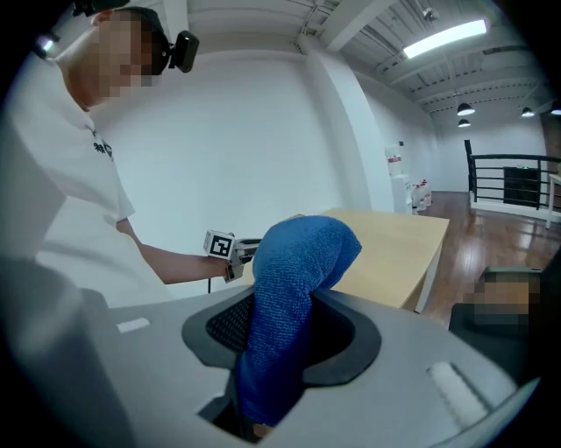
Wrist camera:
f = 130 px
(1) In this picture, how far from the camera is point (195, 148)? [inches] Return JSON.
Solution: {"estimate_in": 32.9}
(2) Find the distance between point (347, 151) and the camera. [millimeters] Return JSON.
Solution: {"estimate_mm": 1215}
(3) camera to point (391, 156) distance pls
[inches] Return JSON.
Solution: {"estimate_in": 54.9}
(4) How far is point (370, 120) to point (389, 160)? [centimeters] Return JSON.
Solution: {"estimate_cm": 64.4}
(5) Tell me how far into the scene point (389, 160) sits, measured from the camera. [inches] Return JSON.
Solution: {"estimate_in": 55.9}
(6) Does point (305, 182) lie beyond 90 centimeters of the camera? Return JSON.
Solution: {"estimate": true}
